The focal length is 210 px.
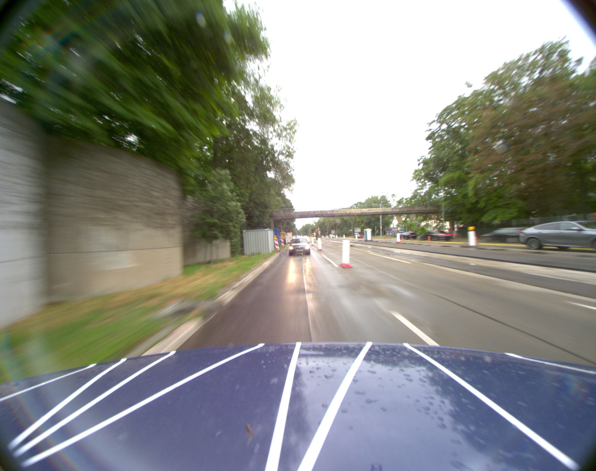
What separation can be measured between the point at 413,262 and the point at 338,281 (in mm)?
6790

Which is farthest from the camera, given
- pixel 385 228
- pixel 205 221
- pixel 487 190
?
pixel 385 228

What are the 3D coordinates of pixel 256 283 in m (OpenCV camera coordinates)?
(-1.56, 1.66, 7.66)

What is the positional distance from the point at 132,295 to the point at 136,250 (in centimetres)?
137

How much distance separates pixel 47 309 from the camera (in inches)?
207

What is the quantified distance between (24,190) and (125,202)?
6.33 feet

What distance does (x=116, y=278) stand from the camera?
240 inches

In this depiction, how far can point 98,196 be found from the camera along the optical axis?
5805 millimetres

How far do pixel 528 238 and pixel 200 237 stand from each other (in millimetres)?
19671

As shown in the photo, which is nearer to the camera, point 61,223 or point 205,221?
point 61,223

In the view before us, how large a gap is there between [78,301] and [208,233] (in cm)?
714

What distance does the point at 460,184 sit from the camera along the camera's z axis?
3151cm

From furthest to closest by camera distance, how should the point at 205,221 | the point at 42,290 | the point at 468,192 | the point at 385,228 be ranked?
the point at 385,228 → the point at 468,192 → the point at 205,221 → the point at 42,290

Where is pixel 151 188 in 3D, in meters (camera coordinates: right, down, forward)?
(-4.92, -1.63, 6.99)

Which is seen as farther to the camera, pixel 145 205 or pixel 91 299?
pixel 145 205

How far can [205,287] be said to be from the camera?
22.3 feet

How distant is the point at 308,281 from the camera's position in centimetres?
839

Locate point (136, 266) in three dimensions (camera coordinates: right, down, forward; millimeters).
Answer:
(-5092, 898, 6568)

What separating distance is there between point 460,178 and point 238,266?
33490 mm

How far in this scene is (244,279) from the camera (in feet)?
25.9

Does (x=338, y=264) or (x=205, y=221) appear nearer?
(x=205, y=221)

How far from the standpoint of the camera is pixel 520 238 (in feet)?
44.6

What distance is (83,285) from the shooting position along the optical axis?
5.61 m
